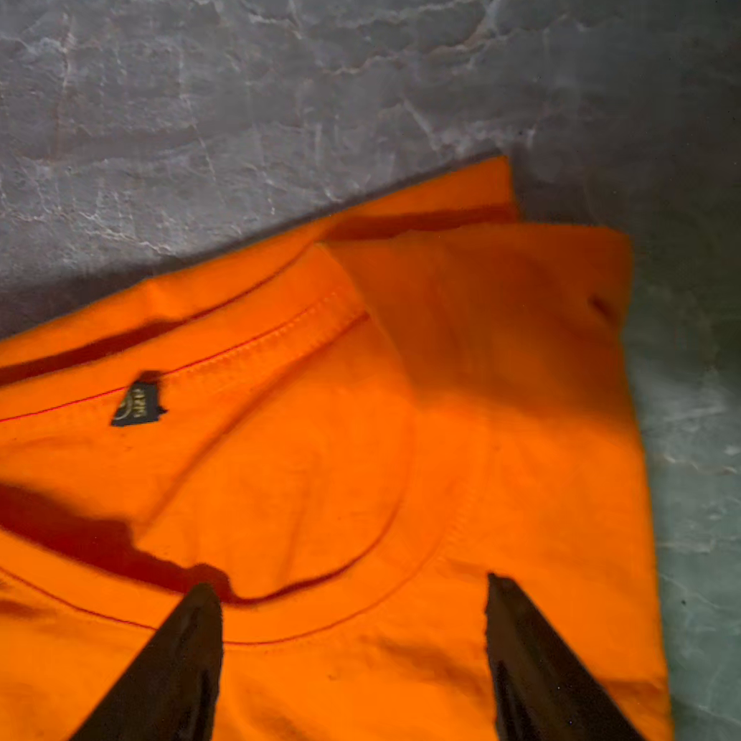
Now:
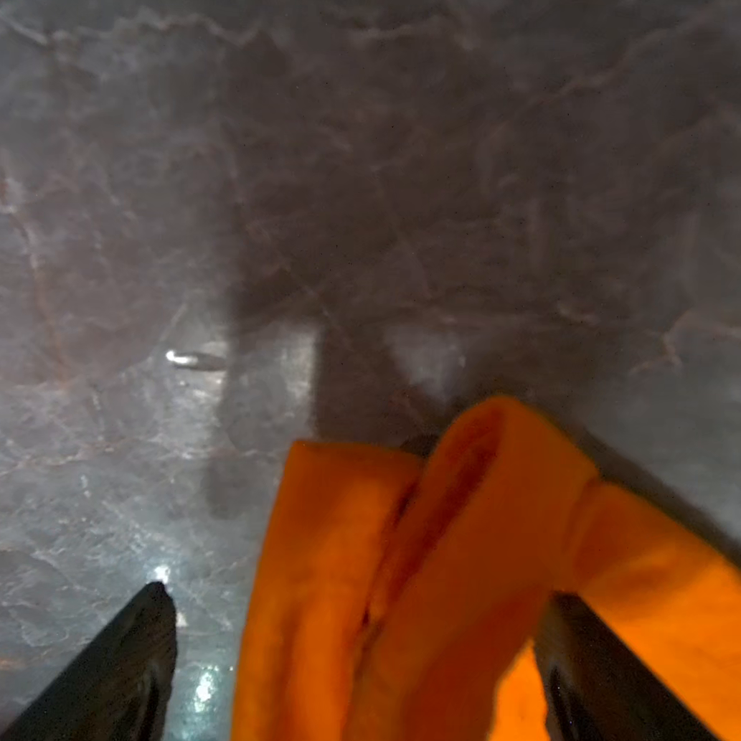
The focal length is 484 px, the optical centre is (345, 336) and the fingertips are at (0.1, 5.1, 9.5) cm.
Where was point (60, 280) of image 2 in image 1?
[74, 97]
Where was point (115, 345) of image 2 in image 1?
[89, 146]
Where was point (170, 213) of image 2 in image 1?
[144, 77]
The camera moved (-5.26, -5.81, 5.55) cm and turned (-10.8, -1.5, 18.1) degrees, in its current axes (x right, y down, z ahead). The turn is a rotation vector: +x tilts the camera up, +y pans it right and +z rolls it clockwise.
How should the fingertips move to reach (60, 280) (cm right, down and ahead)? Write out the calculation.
In image 1: (74, 97)
Lens distortion: small, but non-square pixels can throw off triangulation
Depth: about 8.5 cm
Right of the camera = (x - centre x) * depth / focal length = (60 - 345) * 8.5 / 484 = -5.0 cm
Down from the camera = (y - centre y) * depth / focal length = (280 - 336) * 8.5 / 484 = -1.0 cm
Offset = (right, down, depth) - fingertips = (-5.0, -1.0, 8.5) - (0.1, 5.1, 9.5) = (-5.1, -6.1, -1.0) cm
Would the fingertips close on that exact spot? no
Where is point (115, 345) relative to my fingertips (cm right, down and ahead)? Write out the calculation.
In image 1: (89, 146)
Lens distortion: small, but non-square pixels can throw off triangulation
Depth: about 9.0 cm
Right of the camera = (x - centre x) * depth / focal length = (115 - 345) * 9.0 / 484 = -4.3 cm
Down from the camera = (y - centre y) * depth / focal length = (345 - 336) * 9.0 / 484 = 0.2 cm
Offset = (right, down, depth) - fingertips = (-4.3, 0.2, 9.0) - (0.1, 5.1, 9.5) = (-4.4, -4.9, -0.5) cm
Would the fingertips close on that exact spot? no
